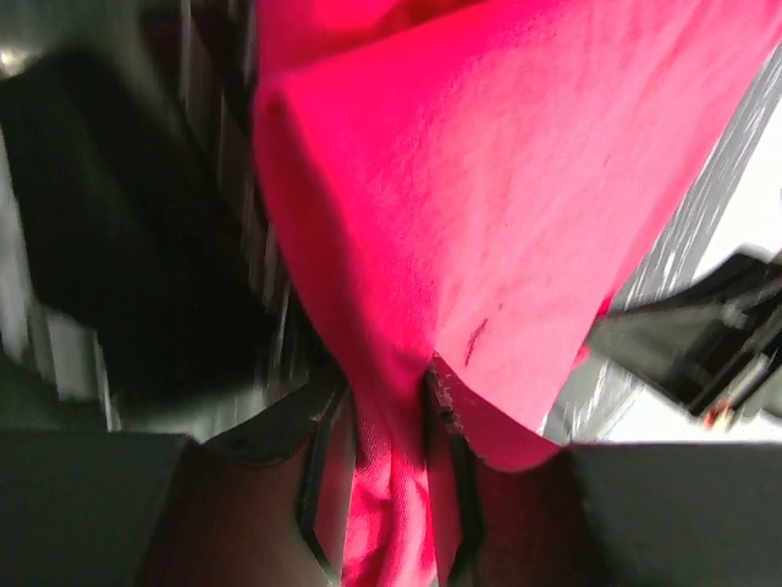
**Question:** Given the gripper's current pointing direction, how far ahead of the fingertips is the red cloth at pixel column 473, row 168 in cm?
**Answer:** 3 cm.

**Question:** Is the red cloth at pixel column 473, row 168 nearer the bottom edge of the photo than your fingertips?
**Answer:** Nope.

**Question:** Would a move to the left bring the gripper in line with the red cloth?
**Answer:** Nope.

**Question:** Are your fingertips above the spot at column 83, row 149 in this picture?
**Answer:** Nope.

